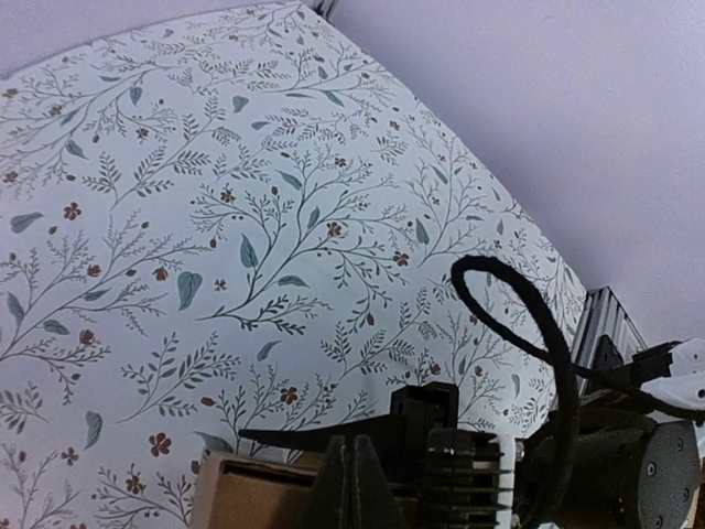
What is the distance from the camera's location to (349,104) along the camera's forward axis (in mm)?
466

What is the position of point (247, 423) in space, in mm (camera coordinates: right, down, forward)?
(-74, 120, 250)

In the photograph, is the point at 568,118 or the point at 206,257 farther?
the point at 568,118

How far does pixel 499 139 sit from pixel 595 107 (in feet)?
0.56

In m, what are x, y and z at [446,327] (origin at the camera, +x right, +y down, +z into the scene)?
(0.099, 0.069, 0.367)

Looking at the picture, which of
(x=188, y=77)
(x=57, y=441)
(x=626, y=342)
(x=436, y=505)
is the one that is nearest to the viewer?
(x=436, y=505)

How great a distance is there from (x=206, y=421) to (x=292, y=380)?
0.07 m

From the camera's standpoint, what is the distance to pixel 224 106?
1.231 ft

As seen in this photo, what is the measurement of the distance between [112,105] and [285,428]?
1.159 ft

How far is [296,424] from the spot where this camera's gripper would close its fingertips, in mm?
191

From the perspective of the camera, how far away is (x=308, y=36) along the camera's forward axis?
0.51 metres

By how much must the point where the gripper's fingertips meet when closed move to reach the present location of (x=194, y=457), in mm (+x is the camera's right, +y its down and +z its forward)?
(-108, 86, 130)

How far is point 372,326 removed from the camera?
33.2 centimetres

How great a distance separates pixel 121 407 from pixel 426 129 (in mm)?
497

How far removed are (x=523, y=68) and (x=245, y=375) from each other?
547mm

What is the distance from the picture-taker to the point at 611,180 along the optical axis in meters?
0.47

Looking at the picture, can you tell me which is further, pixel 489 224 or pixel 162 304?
pixel 489 224

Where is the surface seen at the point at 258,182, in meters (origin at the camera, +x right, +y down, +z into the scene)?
(-0.087, -0.074, 0.350)

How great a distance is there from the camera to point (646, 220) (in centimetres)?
46.5

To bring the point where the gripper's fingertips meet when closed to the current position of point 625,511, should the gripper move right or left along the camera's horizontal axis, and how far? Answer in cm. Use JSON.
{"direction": "right", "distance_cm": 11.0}

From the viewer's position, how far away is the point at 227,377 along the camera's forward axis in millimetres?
260

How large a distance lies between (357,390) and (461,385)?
112 millimetres

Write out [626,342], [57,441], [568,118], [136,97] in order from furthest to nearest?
[626,342], [568,118], [136,97], [57,441]

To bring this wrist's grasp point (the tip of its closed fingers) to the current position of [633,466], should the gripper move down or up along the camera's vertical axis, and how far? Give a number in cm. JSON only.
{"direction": "down", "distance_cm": 3.0}

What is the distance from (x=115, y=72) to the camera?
33.4 centimetres

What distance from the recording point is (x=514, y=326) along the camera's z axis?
1.351ft

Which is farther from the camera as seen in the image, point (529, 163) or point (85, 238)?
point (529, 163)
